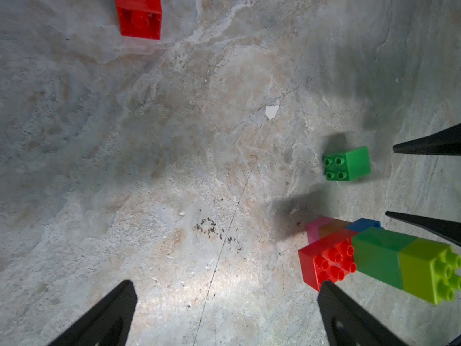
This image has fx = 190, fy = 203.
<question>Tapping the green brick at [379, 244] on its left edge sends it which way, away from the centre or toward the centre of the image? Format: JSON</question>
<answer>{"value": "away from the centre"}</answer>
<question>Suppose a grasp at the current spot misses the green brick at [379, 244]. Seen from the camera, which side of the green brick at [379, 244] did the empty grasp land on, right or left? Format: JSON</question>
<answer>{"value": "left"}</answer>
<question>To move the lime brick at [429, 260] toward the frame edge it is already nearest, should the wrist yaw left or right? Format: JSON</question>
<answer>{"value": "left"}</answer>
